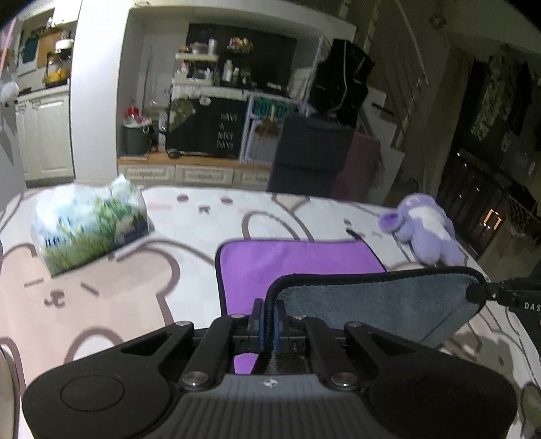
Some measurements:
**Question:** Say whether the spot at pixel column 322, row 97 is located less than 100 inches from the camera that shot this. (Y/N)
**Answer:** Y

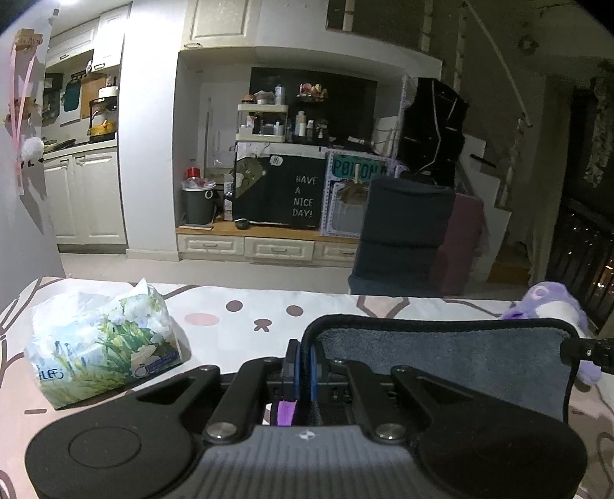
**Question:** Say whether the spot at pixel column 439, row 119 is located less than 20 inches from the camera that shot this. (Y/N)
**Answer:** N

